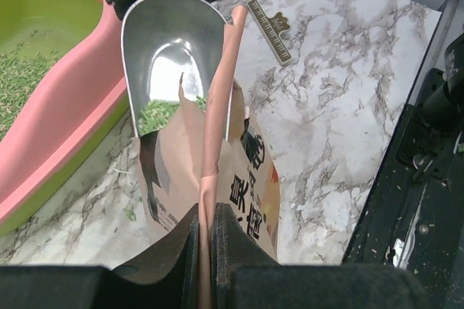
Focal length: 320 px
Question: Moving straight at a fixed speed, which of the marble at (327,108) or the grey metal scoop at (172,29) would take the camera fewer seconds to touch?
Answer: the grey metal scoop

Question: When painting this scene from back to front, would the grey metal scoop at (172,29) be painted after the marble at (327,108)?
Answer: yes

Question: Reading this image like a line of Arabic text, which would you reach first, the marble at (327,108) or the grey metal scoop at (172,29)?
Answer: the marble

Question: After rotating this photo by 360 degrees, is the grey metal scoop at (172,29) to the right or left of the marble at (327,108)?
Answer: left

